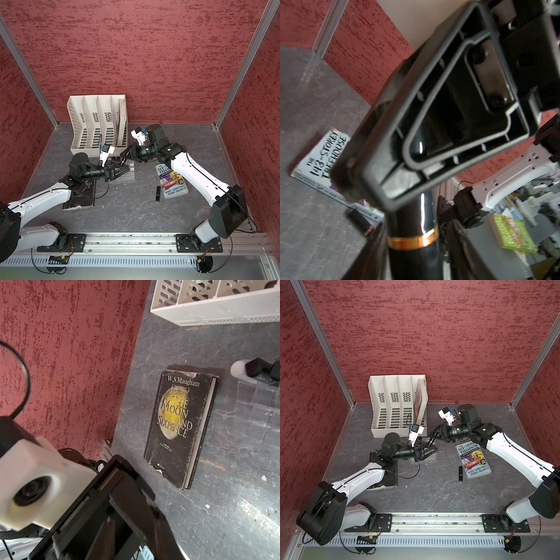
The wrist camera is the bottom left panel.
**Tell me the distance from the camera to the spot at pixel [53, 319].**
529 millimetres

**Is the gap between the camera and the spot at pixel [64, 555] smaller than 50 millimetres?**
nope

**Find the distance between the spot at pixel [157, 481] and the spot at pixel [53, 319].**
491 millimetres

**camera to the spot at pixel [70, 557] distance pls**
125 millimetres

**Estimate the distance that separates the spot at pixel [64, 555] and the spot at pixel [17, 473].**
73 millimetres

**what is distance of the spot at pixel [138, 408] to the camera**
576 millimetres

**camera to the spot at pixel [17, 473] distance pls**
86 millimetres

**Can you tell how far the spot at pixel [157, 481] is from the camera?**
485 millimetres

